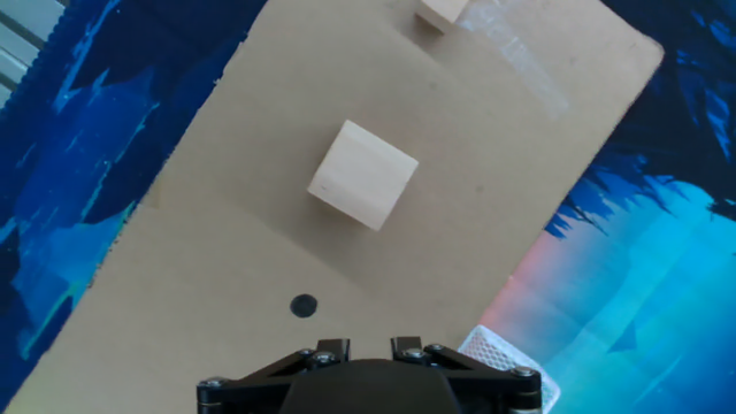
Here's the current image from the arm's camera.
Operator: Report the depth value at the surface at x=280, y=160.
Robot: Looks like 42.5 centimeters.
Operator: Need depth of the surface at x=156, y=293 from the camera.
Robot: 43.1 centimeters or so.
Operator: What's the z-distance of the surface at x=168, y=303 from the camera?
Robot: The camera is 43.3 centimeters from the surface at x=168, y=303.
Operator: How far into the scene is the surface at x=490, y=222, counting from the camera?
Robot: About 44.5 centimeters from the camera.
